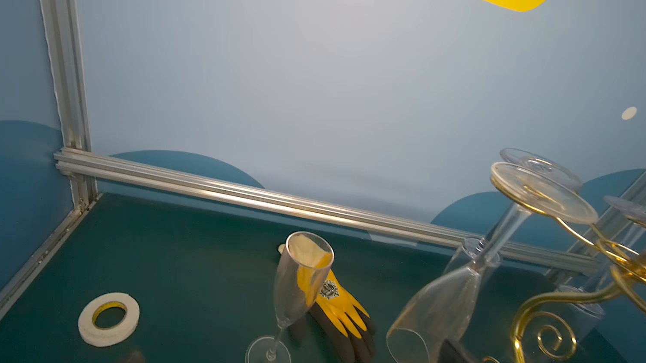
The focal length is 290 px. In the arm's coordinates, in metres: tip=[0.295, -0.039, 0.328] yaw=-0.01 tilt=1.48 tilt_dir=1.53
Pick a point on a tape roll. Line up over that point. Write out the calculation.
Tape roll: pixel (101, 337)
Spot straight below the gripper: below the image
Error right in the image ~ -0.163 m
Error up in the image ~ 0.179 m
Image right, in the arm's axes = (cos(yaw), sin(yaw)) = (cos(-0.01), sin(-0.01)) = (1.000, -0.010)
Image up, in the arm's axes = (-sin(yaw), cos(yaw)) = (0.010, 1.000)
Move = error right * image right + error up * image up = -0.163 * (1.000, -0.010) + 0.179 * (0.010, 1.000) = (-0.161, 0.181) m
New position = tip + move = (0.295, -0.039) + (-0.161, 0.181) = (0.134, 0.142) m
Distance to move = sqrt((-0.161)**2 + 0.181**2) = 0.242 m
Lined up already (within 0.02 m)? 0.242 >= 0.02, so no
